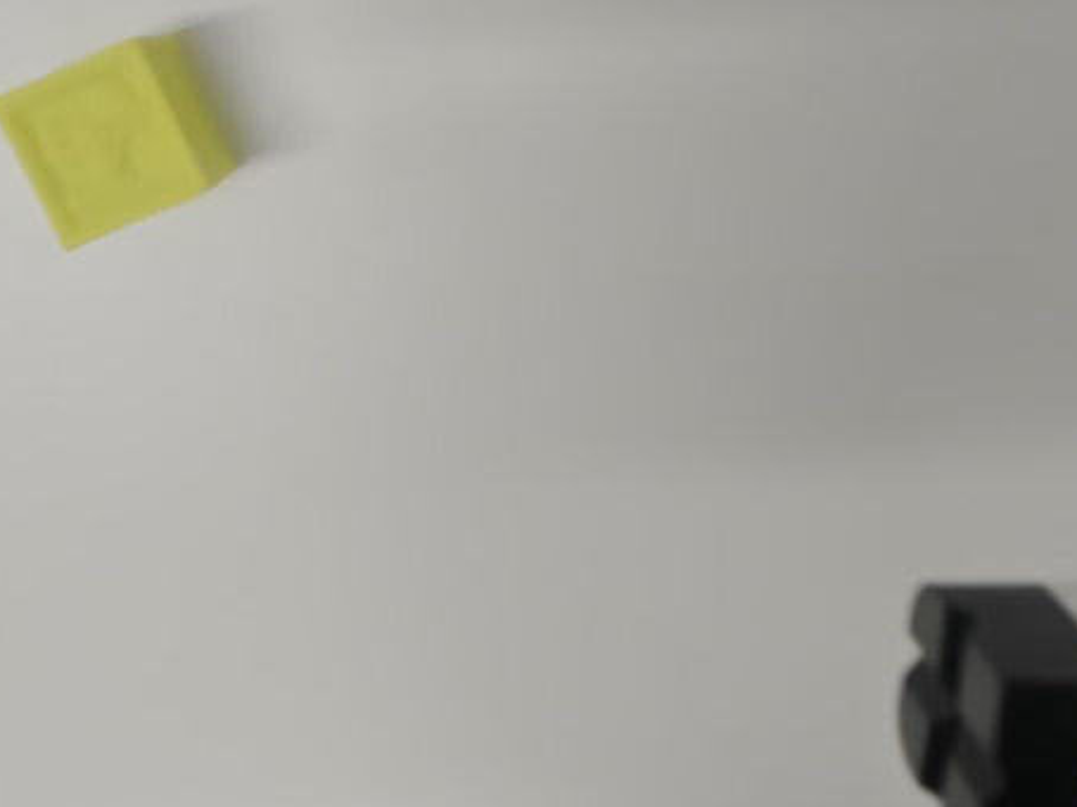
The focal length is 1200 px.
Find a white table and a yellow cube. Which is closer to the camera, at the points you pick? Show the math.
White table: pixel (665, 331), depth ≈ 45.4 cm
Yellow cube: pixel (112, 138), depth ≈ 39.5 cm
Compare the depths: 39.5 < 45.4
Closer to the camera: yellow cube
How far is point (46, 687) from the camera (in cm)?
49.9
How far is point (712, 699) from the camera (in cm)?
48.8
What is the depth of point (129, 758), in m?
0.505
